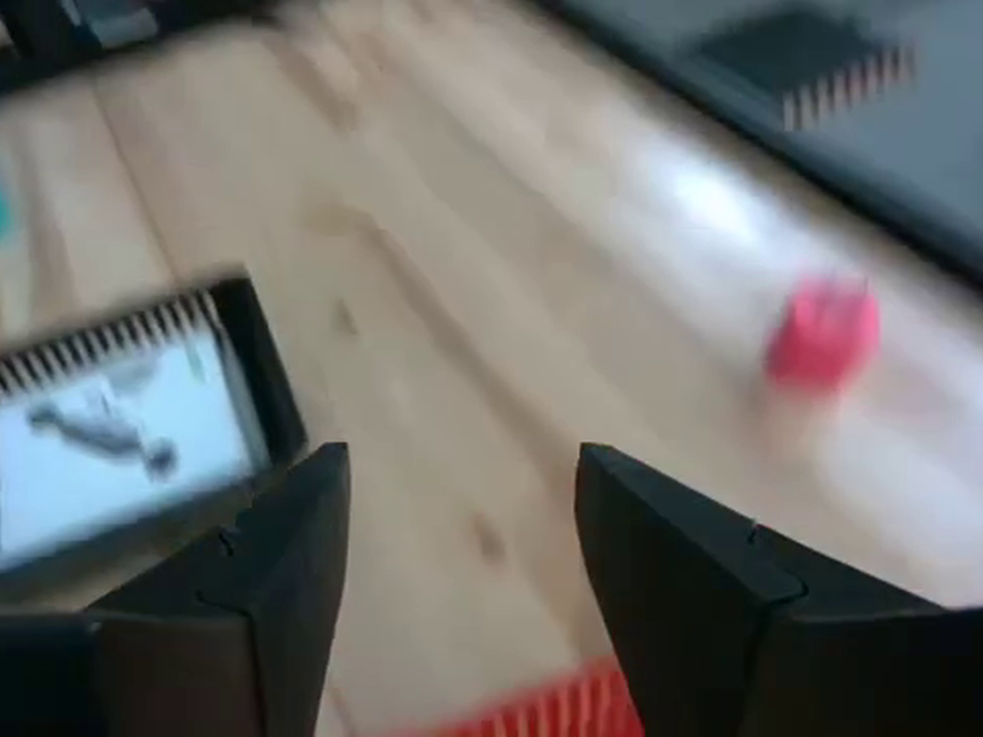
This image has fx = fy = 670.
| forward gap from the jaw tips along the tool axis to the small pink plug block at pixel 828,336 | 172 mm |
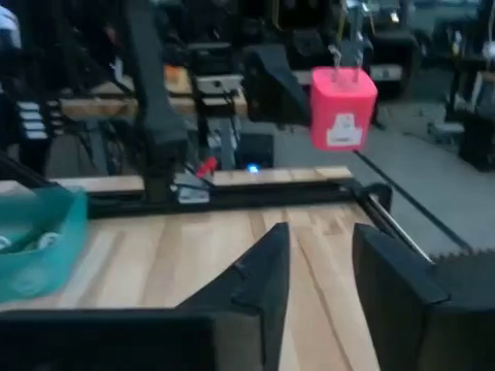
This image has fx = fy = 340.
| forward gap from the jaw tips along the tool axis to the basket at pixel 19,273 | 222 mm |
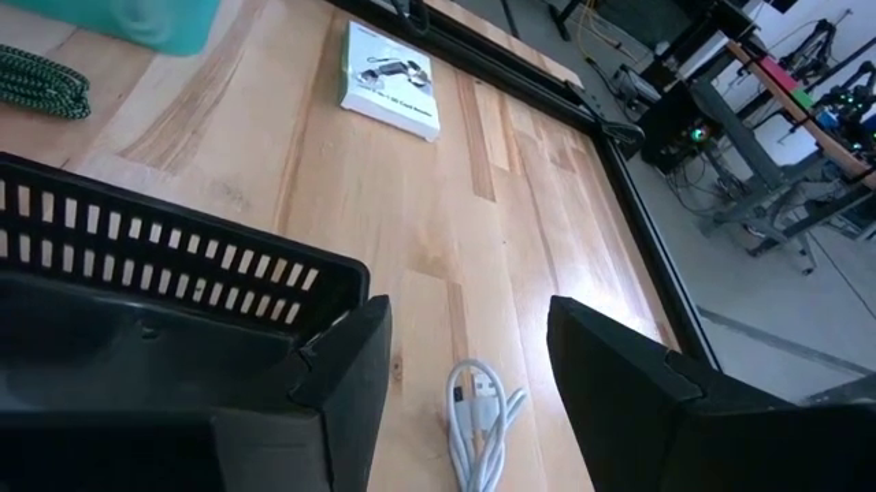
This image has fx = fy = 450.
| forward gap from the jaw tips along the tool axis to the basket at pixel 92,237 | 62 mm |
